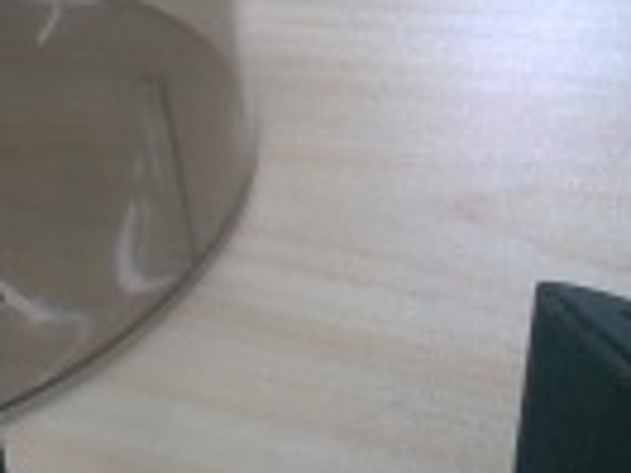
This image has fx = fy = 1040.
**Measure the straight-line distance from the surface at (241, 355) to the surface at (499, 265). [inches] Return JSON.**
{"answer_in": 2}

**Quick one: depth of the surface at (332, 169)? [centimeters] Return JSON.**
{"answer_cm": 20}

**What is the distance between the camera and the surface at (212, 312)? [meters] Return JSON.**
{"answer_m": 0.17}

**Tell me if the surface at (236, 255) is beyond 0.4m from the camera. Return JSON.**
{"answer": false}

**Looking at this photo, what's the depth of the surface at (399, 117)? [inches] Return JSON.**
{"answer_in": 8}

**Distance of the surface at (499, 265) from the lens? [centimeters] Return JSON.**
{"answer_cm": 18}

